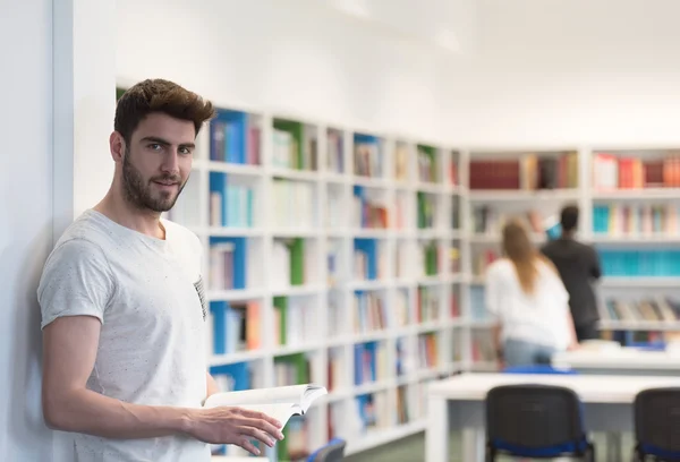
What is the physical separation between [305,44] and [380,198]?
55.1 inches

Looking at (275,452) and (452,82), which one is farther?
(452,82)

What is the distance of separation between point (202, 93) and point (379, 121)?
2917 millimetres

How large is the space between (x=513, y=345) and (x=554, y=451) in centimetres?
213

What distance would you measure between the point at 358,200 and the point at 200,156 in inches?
91.8

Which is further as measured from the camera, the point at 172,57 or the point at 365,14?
the point at 365,14

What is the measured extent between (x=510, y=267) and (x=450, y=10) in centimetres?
347

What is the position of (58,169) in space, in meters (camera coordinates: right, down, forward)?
(-0.66, -0.14, 2.51)

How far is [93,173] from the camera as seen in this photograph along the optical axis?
261 centimetres

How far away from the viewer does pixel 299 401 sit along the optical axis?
2.48m

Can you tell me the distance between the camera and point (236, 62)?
7.37 metres

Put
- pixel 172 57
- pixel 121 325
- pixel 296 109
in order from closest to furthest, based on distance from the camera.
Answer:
pixel 121 325 → pixel 172 57 → pixel 296 109

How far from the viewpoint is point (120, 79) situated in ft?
18.7

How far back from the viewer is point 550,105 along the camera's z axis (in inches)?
412

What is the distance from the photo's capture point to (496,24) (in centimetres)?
1056

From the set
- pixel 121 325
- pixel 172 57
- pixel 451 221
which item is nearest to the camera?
pixel 121 325

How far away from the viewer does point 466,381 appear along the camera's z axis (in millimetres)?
5988

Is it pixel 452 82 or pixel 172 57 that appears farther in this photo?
pixel 452 82

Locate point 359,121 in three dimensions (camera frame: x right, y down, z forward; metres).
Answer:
(0.17, -0.91, 8.98)

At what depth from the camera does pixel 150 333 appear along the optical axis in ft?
7.63

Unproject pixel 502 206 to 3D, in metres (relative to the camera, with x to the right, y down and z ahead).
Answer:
(1.56, -0.23, 10.34)

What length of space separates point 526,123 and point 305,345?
416cm

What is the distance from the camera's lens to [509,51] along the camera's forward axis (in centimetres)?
1052
